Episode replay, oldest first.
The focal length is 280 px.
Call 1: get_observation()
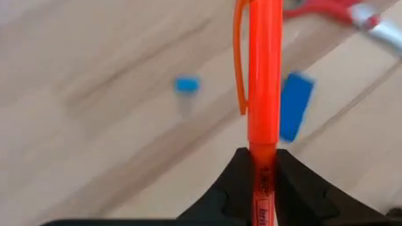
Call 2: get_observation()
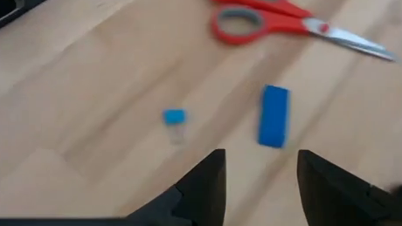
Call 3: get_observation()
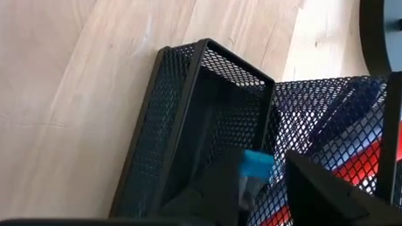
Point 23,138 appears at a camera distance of 4.3 inches.
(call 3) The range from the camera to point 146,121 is 5.3 inches.
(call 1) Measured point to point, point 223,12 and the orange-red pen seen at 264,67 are 5.4 inches apart.
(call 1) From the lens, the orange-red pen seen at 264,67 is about 3.4 inches away.
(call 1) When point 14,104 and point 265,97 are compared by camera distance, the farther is point 14,104.
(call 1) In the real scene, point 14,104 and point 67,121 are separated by 1.3 inches, point to point.
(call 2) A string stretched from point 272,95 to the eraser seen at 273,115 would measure 0.7 inches.
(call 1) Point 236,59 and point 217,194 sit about 5.8 inches from each other.
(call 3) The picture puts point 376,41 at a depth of 11.7 inches.
